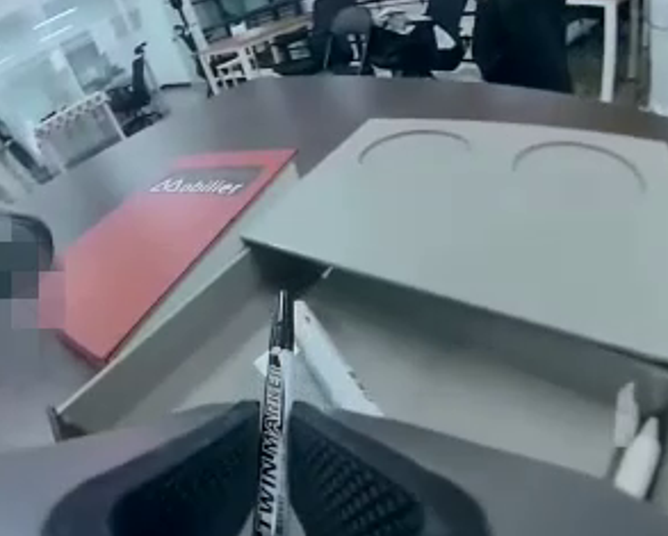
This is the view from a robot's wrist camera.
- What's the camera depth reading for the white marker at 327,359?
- Around 15.9 cm.
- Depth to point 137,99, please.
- Around 402.0 cm.
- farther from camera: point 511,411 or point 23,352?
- Point 23,352.
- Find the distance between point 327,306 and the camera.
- Around 19.8 cm.
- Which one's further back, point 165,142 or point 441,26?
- Point 441,26.
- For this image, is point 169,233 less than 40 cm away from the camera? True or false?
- True.
